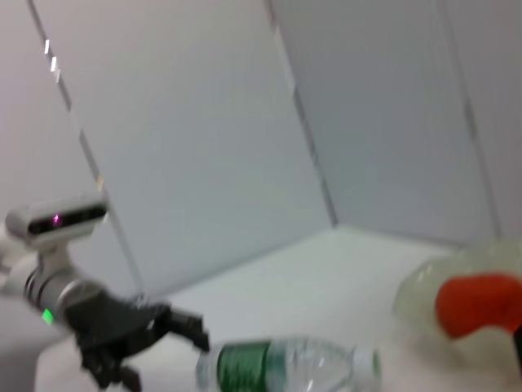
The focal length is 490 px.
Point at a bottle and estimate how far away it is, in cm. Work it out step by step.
Location: (294, 363)
Edge pixels: (197, 364), (379, 364)
Apparent span = 379 − 197 = 182 px
Physical span ≈ 17.9 cm
Distance from the camera = focal length × physical span ÷ apparent span = 490 × 17.9 ÷ 182 = 48.2 cm
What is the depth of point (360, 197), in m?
0.90
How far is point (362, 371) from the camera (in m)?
0.43
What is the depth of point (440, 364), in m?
0.46
